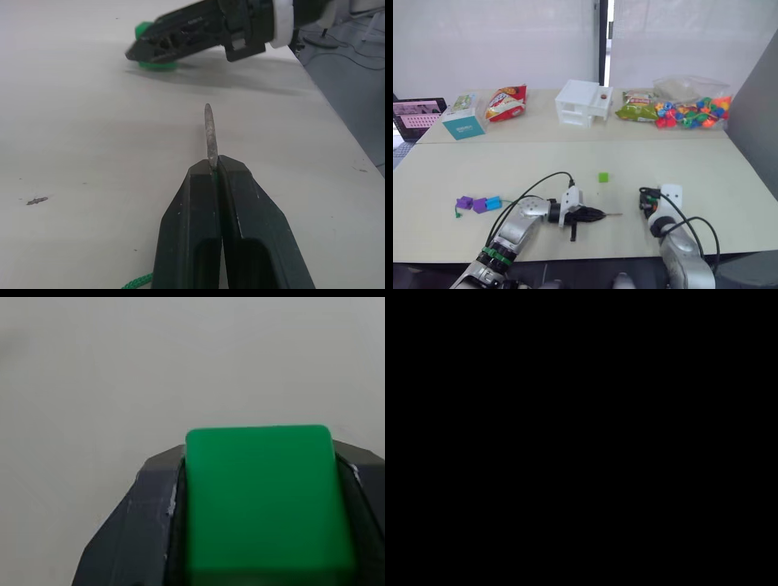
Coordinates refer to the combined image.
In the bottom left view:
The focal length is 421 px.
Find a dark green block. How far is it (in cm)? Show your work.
Location: (264, 512)
Endpoints: (187, 523), (347, 522)
Size in pixels = sqrt((347 - 187)^2 + (523 - 522)^2) = 160 px
True size ≈ 2.7 cm
Depth = focal length * true size / size in pixels = 421 * 2.7 / 160 = 7.1 cm
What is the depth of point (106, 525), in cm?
6.5
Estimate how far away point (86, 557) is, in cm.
6.2
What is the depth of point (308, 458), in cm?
7.7
